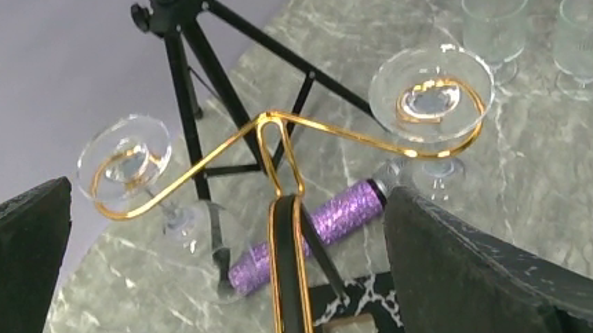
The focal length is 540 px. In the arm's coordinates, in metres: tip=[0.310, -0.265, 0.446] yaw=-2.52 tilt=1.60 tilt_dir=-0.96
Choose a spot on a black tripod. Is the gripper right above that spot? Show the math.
Black tripod: pixel (177, 3)
Spot straight below the gripper: below the image
Gap right in the image ≈ -0.106 m
Gap up in the image ≈ 0.302 m
Image right, in the arm's axes = (cos(yaw), sin(yaw)) = (cos(-2.52), sin(-2.52)) = (-0.813, -0.582)
Image up, in the arm's axes = (-sin(yaw), cos(yaw)) = (0.582, -0.813)
Move = gap right * image right + gap up * image up = -0.106 * (-0.813, -0.582) + 0.302 * (0.582, -0.813) = (0.262, -0.184) m
Target = tip + move = (0.310, -0.265) + (0.262, -0.184) = (0.572, -0.449) m
Distance to move = sqrt(0.262^2 + (-0.184)^2) = 0.320 m
Lined up (within 0.02 m)? 0.320 >= 0.02, so no
